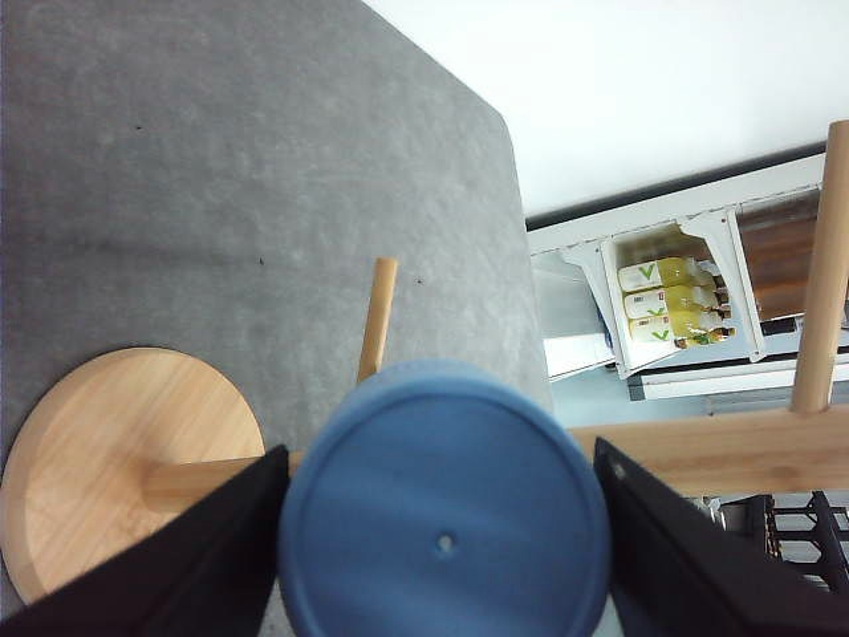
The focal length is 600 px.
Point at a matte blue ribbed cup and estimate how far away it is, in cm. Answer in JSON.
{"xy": [443, 514], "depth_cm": 10.1}
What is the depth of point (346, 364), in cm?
50.3
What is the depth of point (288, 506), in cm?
10.0
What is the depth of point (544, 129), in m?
1.062
